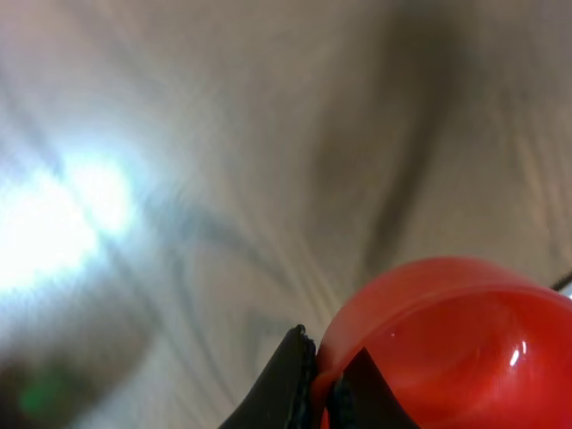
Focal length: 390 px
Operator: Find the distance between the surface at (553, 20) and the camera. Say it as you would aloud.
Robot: ten inches
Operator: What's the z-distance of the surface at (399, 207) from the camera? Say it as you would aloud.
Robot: ten inches
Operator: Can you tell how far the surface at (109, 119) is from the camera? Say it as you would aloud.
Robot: nine inches
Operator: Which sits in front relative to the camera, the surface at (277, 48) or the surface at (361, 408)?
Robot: the surface at (361, 408)
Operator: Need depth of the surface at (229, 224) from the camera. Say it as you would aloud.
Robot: ten inches
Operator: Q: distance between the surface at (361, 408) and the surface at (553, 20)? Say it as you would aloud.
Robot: twelve inches
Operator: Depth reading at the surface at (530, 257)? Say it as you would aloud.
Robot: eleven inches
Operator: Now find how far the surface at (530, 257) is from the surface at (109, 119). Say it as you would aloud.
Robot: twelve inches
